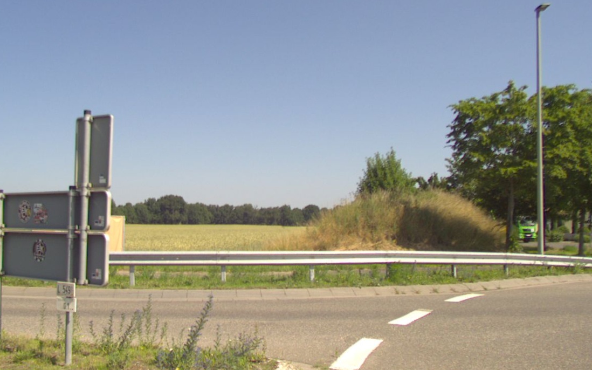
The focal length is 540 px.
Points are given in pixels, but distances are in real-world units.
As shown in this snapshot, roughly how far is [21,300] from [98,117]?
732cm

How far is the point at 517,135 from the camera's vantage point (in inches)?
1039

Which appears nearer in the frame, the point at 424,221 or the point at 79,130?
the point at 79,130

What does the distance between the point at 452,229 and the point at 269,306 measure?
19787mm

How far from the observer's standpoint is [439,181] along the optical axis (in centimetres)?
6732

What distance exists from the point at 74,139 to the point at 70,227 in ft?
2.47

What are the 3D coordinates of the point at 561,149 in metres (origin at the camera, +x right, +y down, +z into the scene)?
(10.59, -1.35, 23.95)

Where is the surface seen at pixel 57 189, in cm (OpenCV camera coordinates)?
(-209, 3, 449)

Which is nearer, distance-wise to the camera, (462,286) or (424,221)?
(462,286)

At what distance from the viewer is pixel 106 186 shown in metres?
4.44

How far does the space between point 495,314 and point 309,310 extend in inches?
117

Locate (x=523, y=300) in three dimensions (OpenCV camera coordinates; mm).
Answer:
(4333, 2193, 11121)

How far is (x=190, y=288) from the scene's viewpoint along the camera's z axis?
1095cm

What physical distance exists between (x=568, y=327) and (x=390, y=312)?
2.53m

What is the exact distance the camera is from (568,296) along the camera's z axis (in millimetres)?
11981

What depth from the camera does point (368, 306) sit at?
9.91 metres

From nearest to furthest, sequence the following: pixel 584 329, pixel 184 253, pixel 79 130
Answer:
1. pixel 79 130
2. pixel 584 329
3. pixel 184 253

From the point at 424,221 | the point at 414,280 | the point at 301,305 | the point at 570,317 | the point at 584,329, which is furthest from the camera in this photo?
the point at 424,221

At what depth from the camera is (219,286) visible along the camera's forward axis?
1133 cm

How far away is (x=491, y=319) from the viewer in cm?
885

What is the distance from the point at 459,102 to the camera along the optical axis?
27528 millimetres

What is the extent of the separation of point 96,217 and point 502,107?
22792 mm

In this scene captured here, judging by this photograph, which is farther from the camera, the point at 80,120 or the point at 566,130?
the point at 566,130
